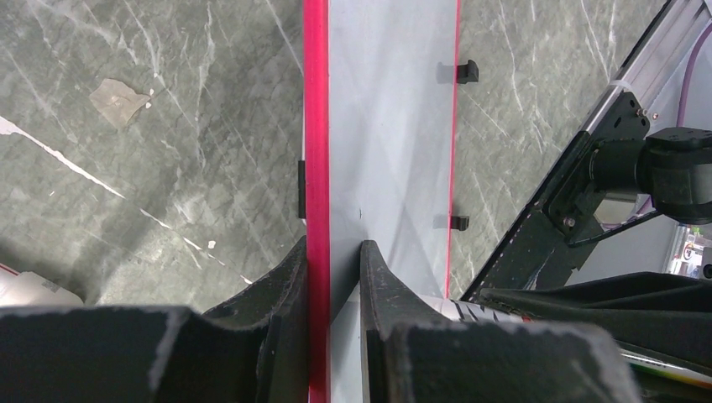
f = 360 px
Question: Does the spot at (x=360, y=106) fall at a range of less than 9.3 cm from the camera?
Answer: no

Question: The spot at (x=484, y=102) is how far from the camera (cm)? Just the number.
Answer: 39.1

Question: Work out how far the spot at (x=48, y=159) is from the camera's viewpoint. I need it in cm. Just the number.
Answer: 26.1

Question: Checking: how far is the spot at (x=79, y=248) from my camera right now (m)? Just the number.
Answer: 0.274

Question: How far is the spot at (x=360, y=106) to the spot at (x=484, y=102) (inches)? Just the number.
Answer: 11.9

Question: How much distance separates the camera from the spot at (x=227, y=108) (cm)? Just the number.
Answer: 29.9

